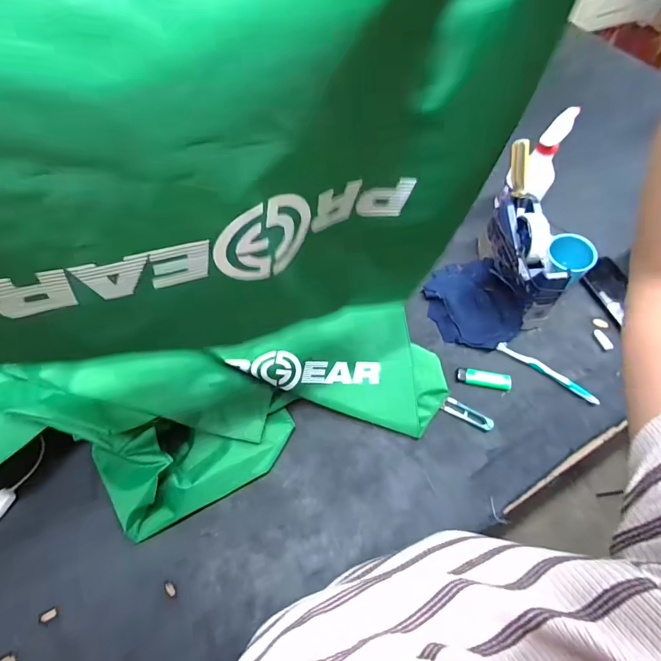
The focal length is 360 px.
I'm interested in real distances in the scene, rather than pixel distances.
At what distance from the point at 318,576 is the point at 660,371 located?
422 mm

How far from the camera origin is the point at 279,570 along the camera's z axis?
45.0 cm

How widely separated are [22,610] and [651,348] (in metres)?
0.698

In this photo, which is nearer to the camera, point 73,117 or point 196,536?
point 73,117

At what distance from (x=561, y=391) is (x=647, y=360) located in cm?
36.4

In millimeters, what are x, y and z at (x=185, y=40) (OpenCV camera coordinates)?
(-56, -112, 138)

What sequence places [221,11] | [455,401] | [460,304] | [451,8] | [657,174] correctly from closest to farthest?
1. [221,11]
2. [451,8]
3. [657,174]
4. [455,401]
5. [460,304]

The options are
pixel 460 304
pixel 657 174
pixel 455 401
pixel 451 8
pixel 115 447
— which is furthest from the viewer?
pixel 460 304

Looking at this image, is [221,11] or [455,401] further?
[455,401]

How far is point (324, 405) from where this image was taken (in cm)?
53.5

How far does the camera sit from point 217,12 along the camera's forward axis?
0.137 meters

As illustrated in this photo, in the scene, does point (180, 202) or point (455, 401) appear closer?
point (180, 202)

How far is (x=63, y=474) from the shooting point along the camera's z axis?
504mm

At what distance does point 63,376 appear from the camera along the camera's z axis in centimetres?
42.7

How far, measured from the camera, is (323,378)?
52.9 centimetres

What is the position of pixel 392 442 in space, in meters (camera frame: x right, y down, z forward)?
(0.091, 0.164, 0.523)

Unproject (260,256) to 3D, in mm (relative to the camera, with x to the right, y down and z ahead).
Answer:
(-48, -50, 243)

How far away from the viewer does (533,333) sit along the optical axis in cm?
60.9

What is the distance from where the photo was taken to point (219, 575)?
447mm

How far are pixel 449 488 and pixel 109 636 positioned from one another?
0.456 meters

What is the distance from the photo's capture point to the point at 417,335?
0.612 m

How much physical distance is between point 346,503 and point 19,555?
1.395 feet

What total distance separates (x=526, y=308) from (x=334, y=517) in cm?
43.2
